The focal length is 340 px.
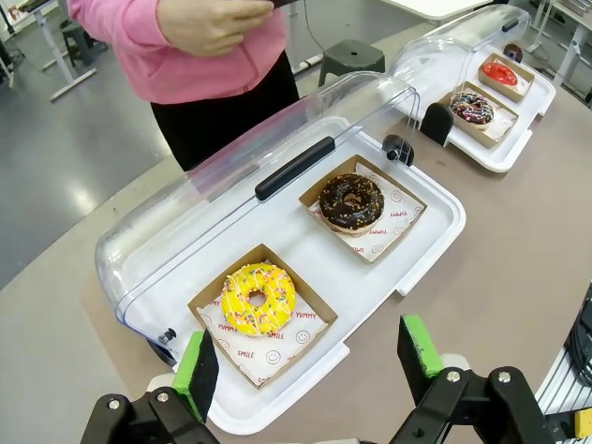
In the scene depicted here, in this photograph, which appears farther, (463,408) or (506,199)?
(506,199)

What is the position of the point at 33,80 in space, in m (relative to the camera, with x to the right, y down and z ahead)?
(-2.719, -1.482, 2.528)

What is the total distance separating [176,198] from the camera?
0.308 m

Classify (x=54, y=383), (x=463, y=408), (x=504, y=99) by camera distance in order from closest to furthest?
(x=463, y=408) → (x=504, y=99) → (x=54, y=383)

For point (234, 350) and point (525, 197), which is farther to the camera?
point (525, 197)

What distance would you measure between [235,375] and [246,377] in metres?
0.020

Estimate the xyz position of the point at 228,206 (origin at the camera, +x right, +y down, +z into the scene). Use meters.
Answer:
(-0.060, -0.014, 0.293)

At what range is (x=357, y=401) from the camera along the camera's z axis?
0.371 m

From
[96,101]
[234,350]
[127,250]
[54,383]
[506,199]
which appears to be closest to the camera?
[127,250]

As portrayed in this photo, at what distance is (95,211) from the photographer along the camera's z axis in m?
1.631

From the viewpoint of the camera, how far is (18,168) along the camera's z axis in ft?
6.166

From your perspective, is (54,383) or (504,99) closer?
(504,99)

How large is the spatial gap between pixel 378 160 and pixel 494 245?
23.1 centimetres

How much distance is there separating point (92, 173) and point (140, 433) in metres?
2.105

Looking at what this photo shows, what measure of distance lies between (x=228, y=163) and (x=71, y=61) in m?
3.441

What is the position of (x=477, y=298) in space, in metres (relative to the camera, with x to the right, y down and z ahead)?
(0.258, 0.108, 0.427)

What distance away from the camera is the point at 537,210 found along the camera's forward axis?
0.495m

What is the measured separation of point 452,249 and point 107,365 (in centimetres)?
140.3

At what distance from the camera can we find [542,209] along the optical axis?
19.49 inches

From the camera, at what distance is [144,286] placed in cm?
27.0

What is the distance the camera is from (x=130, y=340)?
41.5 cm

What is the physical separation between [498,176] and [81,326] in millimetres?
1656

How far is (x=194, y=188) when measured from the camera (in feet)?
1.021
